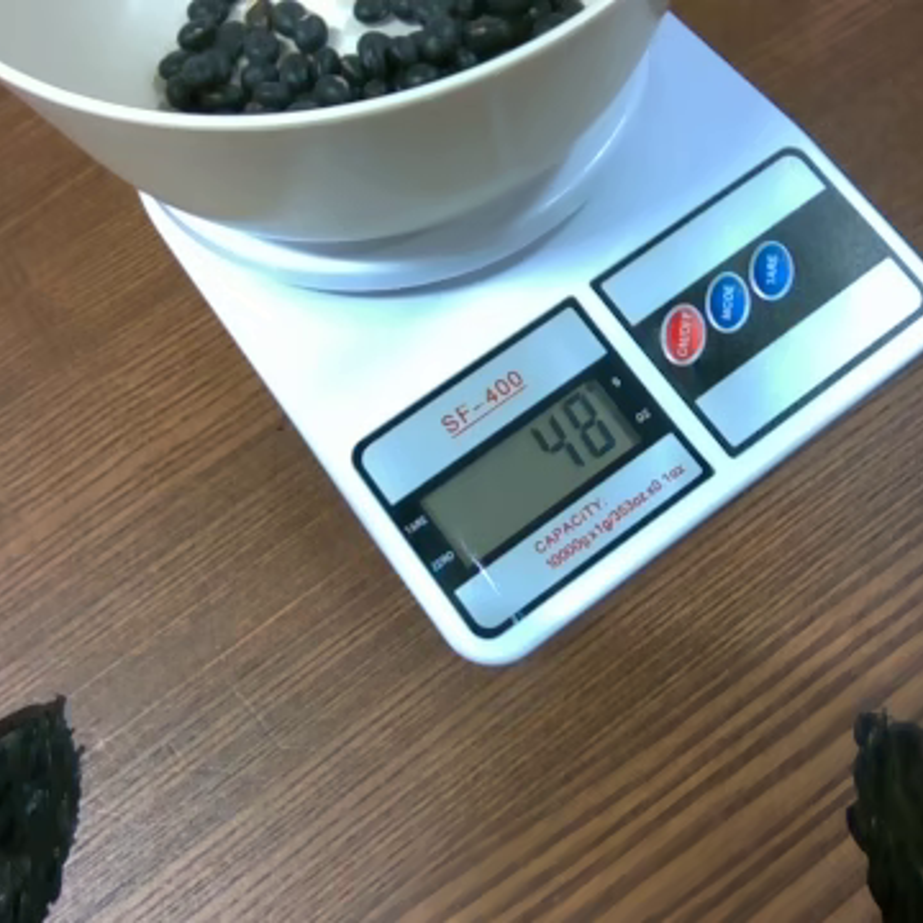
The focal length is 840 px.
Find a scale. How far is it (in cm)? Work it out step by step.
Pixel: (547, 370)
Opposite edges: (308, 445), (775, 110)
Size in pixels = √((775 - 308)² + (445 - 110)²) = 575 px
Actual size ≈ 15.0 cm
Distance = focal length × actual size / size in pixels = 840 × 15.0 / 575 = 21.9 cm
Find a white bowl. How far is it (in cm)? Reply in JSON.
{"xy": [360, 170], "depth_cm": 14.4}
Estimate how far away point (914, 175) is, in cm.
23.7
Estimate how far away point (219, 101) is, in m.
0.206
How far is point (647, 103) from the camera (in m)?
0.221
